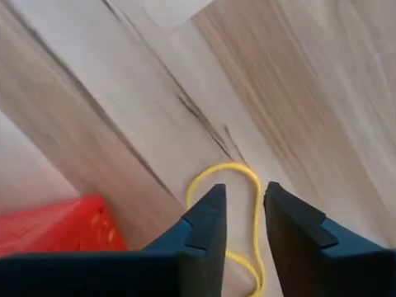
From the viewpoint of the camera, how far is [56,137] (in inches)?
5.47

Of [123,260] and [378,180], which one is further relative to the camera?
[378,180]

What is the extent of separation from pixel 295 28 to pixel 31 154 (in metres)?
0.140

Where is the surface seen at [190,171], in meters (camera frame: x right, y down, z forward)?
(-0.003, 0.011, 0.133)

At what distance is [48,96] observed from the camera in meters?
0.131

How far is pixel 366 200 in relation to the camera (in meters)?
0.123

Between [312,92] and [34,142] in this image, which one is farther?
[34,142]

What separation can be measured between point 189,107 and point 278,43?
46mm

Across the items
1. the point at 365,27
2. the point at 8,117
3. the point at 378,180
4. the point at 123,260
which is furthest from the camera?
the point at 8,117

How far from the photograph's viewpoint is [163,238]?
0.063 m

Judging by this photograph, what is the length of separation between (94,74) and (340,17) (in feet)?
0.341

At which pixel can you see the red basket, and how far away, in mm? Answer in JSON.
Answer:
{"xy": [29, 227], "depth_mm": 119}

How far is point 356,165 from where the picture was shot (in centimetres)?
11.7

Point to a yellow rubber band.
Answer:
[227, 178]

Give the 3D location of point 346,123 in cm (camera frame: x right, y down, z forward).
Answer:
(6.5, -1.1, 11.1)

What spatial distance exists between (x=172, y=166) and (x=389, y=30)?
4.25 inches

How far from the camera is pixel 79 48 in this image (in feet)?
0.391

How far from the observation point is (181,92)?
0.390 feet

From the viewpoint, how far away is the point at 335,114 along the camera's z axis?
110 millimetres
